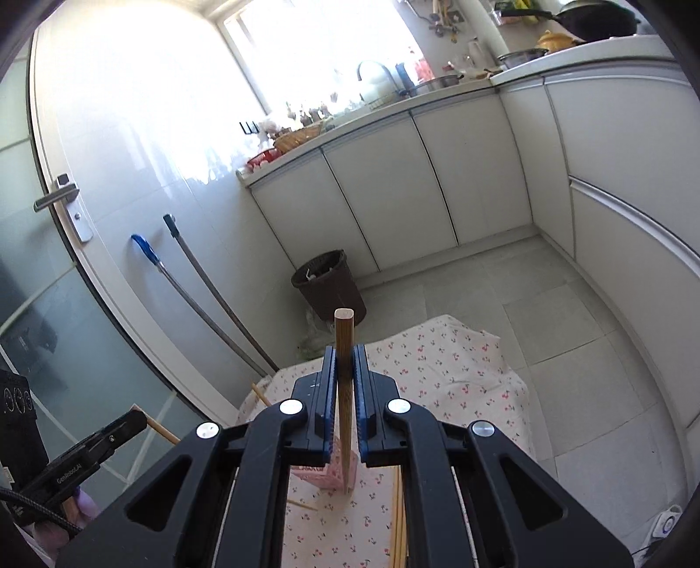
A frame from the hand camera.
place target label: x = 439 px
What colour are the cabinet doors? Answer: The cabinet doors are white.
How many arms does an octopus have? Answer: Eight arms.
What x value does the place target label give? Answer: The label gives an x value of 439 px.
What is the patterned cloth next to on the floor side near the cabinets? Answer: It is next to a dark brown bin.
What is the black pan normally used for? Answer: It is normally used for cooking or frying food.
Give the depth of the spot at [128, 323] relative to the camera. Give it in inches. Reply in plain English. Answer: Looking through the camera, the spot at [128, 323] is about 17.1 inches away.
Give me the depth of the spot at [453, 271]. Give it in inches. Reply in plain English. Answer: The distance from the camera to the spot at [453, 271] comes out to 47.2 inches.
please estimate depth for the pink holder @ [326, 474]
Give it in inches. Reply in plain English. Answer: The pink holder @ [326, 474] appears at a camera distance of 12.3 inches.
